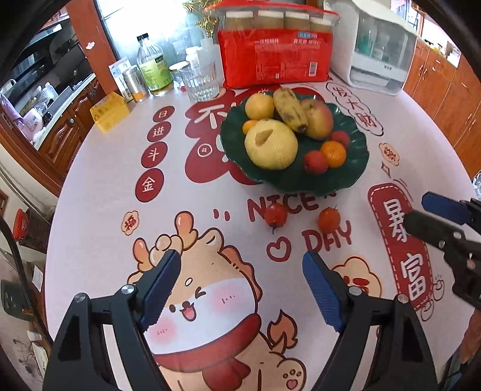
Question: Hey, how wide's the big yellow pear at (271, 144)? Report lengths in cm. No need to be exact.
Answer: 7 centimetres

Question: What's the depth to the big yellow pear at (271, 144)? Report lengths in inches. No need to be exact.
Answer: 8 inches

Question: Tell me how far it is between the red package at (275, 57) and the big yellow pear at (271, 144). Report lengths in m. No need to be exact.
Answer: 0.27 metres

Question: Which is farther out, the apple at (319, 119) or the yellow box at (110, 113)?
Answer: the yellow box

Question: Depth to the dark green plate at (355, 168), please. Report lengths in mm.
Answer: 221 millimetres

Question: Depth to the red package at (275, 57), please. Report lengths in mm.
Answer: 302 millimetres

